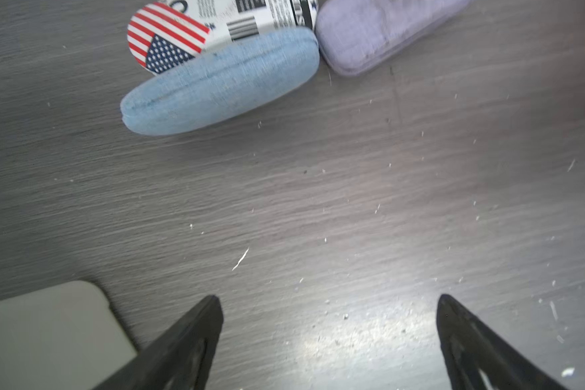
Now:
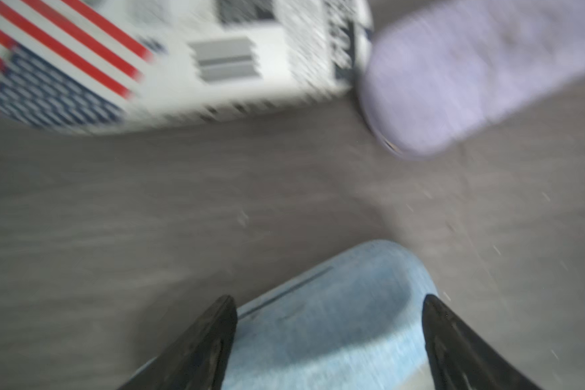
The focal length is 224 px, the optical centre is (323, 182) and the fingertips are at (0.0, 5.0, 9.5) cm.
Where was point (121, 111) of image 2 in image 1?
[196, 58]
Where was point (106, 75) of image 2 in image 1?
[191, 42]
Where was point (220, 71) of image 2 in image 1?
[241, 34]
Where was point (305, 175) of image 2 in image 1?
[293, 96]
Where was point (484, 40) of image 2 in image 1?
out of view
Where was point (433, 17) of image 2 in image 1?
out of view
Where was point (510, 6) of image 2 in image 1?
out of view
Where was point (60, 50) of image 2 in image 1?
[172, 34]
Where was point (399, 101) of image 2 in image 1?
[334, 39]
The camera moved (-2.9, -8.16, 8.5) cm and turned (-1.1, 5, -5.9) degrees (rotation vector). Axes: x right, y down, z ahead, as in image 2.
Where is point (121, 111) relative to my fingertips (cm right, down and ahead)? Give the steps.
Same point in image 1: (196, 58)
Lens distortion: small, but non-square pixels can throw off triangulation
Depth ≈ 9.1 cm
Right of the camera ≈ -8.2 cm
Down from the camera ≈ -2.7 cm
From the fingertips = (right, down, depth) − fingertips = (-8.2, -2.7, 9.1) − (0.0, 5.0, 9.5) = (-8.2, -7.7, -0.4) cm
Between the fingers? no
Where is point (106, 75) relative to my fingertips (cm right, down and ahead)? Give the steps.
Same point in image 1: (191, 42)
Lens distortion: small
With the camera's turn undone = (191, 42) rotated by (1.1, -5, 5.9) degrees = (178, 13)
Shift in x = 178 − 106 = 72 px
Pixels from centre = 178 − 323 = -145 px
Depth = (focal length × move right − pixels from centre × move ahead) / shift = (224 × (-2.9) − (-145) × 8.5) / 72 = (-649.6 − (-1232.5)) / 72 = 582.9 / 72 = 8.1 cm
Right of the camera ≈ -7.8 cm
Down from the camera ≈ -3.6 cm
From the fingertips = (right, down, depth) − fingertips = (-7.8, -3.6, 8.1) − (0.0, 5.0, 9.5) = (-7.8, -8.6, -1.4) cm
Between the fingers? no
